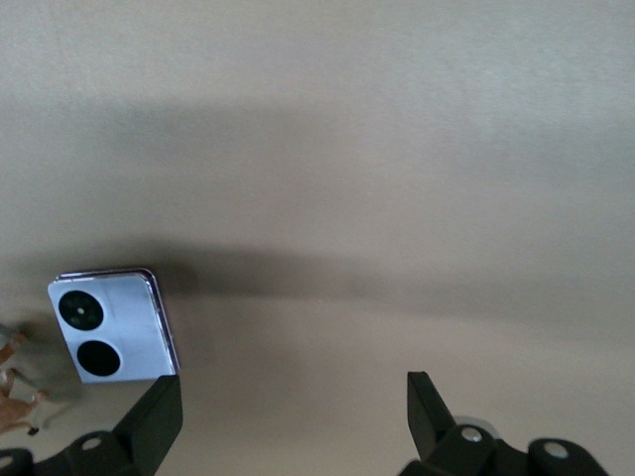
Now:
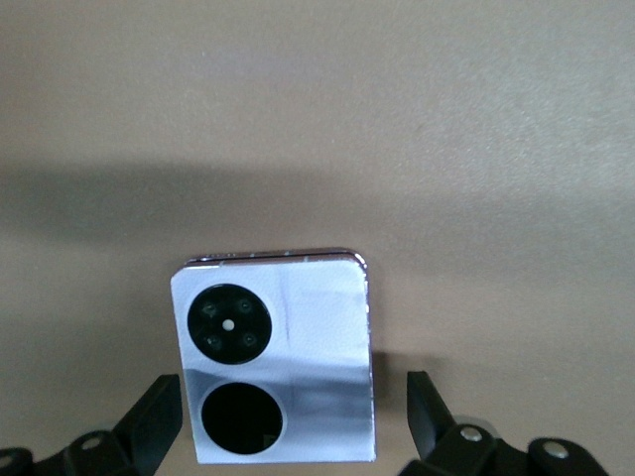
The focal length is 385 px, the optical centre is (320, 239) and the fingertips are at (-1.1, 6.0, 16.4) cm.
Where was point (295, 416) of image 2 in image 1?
[126, 355]
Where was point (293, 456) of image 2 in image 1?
[130, 375]
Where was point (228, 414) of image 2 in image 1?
[91, 356]
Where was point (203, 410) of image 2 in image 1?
[78, 355]
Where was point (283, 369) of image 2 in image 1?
[114, 332]
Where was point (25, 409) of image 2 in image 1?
out of view
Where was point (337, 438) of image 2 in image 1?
[151, 365]
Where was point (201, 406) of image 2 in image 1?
[76, 353]
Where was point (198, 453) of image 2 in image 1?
[82, 378]
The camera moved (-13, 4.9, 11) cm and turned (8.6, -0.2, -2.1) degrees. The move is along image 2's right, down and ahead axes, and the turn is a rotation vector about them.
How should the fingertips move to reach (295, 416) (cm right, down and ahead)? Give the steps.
Same point in image 1: (126, 355)
Lens distortion: small
With the camera's turn undone = (126, 355) rotated by (-8.6, 0.2, 2.1) degrees = (111, 413)
Disparity in x = 111 − 295 = -184 px
Pixels from centre = 111 − 320 = -209 px
Depth = (focal length × move right − pixels from centre × move ahead) ÷ disparity = (385 × (-13) − (-209) × 11) ÷ (-184) = (-5005 − (-2299)) ÷ (-184) = -2706 ÷ (-184) = 14.7 cm
Right of the camera = (x − centre x) × depth ÷ focal length = (295 − 320) × 14.7 ÷ 385 = -1.0 cm
Down from the camera = (y − centre y) × depth ÷ focal length = (416 − 239) × 14.7 ÷ 385 = 6.8 cm
Offset = (right, down, depth) − fingertips = (-1.0, 6.8, 14.7) − (-1.1, 6.0, 16.4) = (0.1, 0.8, -1.7) cm
Between the fingers? yes
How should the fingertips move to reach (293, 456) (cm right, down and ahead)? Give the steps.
Same point in image 1: (130, 375)
Lens distortion: small
With the camera's turn undone = (130, 375) rotated by (-8.6, 0.2, 2.1) degrees = (113, 436)
Disparity in x = 113 − 293 = -180 px
Pixels from centre = 113 − 320 = -207 px
Depth = (focal length × move right − pixels from centre × move ahead) ÷ disparity = (385 × (-13) − (-207) × 11) ÷ (-180) = (-5005 − (-2277)) ÷ (-180) = -2728 ÷ (-180) = 15.2 cm
Right of the camera = (x − centre x) × depth ÷ focal length = (293 − 320) × 15.2 ÷ 385 = -1.1 cm
Down from the camera = (y − centre y) × depth ÷ focal length = (456 − 239) × 15.2 ÷ 385 = 8.6 cm
Offset = (right, down, depth) − fingertips = (-1.1, 8.6, 15.2) − (-1.1, 6.0, 16.4) = (0.0, 2.6, -1.2) cm
Between the fingers? no
